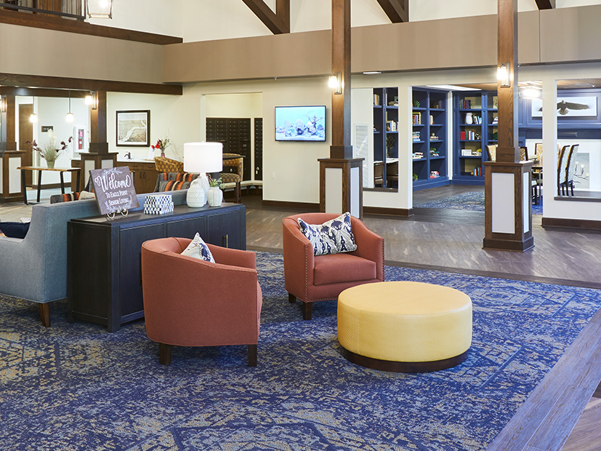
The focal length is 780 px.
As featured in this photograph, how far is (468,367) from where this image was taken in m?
4.21

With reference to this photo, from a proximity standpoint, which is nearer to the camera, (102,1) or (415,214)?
(102,1)

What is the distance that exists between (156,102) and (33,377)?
1120 cm

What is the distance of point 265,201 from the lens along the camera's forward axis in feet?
44.9

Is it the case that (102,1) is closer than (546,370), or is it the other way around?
(546,370)

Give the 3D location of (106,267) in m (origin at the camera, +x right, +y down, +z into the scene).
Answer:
(-1.24, 0.27, 4.99)

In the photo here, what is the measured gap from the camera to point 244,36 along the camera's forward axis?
13.4 m

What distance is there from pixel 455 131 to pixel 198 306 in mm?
14006

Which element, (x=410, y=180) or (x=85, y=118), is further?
(x=85, y=118)

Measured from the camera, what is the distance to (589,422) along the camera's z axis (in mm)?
3435

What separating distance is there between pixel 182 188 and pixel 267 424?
187 inches

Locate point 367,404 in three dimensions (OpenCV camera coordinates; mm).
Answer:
(317, 844, 3660)

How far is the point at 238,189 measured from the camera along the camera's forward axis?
531 inches

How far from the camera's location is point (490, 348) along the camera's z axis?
4581 millimetres

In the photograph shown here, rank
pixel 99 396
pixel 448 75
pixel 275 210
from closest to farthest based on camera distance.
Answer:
pixel 99 396 → pixel 448 75 → pixel 275 210

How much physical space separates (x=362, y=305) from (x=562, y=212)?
7.00 metres

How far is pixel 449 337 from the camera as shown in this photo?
4155mm

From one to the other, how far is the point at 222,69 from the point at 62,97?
4.08m

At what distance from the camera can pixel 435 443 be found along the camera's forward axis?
10.5ft

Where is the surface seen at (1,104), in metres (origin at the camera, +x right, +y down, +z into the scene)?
(-6.03, -2.45, 15.81)

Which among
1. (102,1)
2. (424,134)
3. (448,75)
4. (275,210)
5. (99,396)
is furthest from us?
(424,134)

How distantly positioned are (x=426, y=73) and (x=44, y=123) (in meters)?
9.14

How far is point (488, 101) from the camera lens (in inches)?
668
